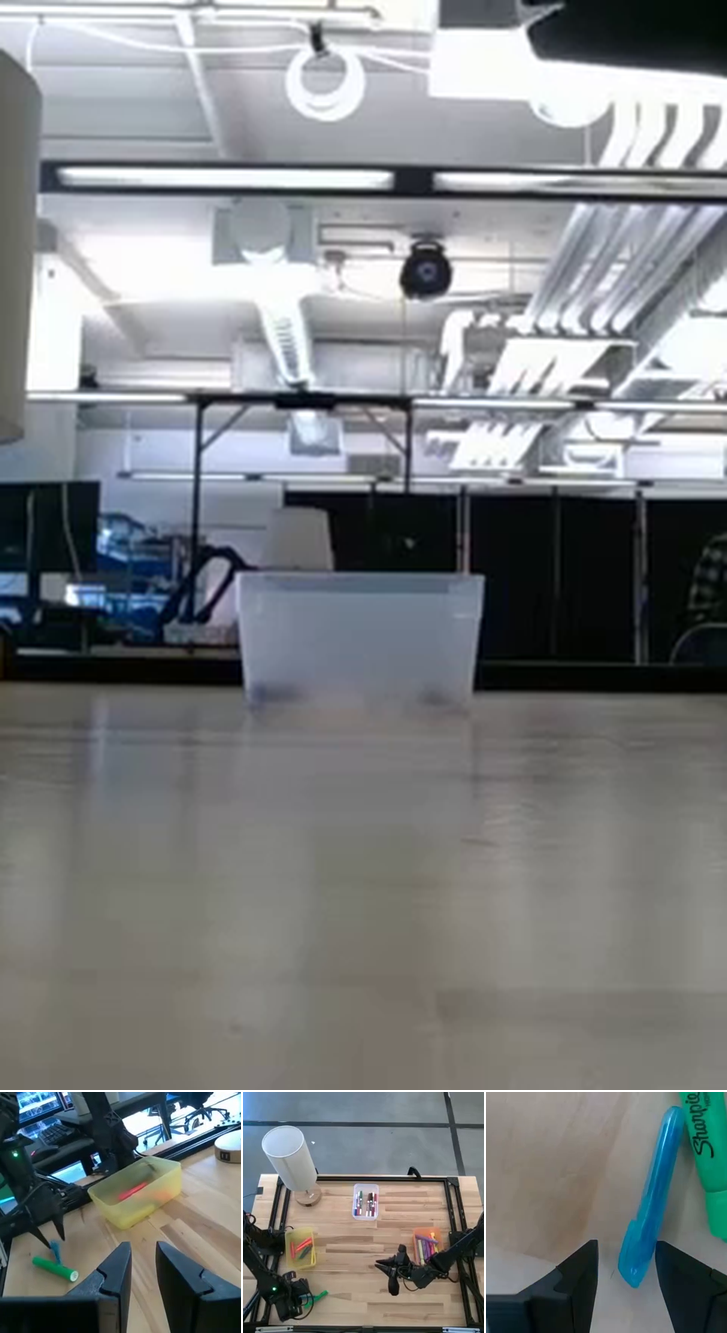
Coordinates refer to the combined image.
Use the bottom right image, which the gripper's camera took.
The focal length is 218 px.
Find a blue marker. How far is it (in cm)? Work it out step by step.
Position in the image: (648, 1229)
Edges: (628, 1282), (677, 1106)
Size in the image = √((677 - 628)² + (1282 - 1106)²) = 183 px
Real size ≈ 8.8 cm
Depth = focal length · real size / size in the image = 218 · 8.8 / 183 = 10.5 cm
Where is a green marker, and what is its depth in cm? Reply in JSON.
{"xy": [715, 1165], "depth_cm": 9.7}
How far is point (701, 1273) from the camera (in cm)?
7.2
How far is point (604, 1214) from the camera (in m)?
0.115
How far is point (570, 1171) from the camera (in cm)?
10.8
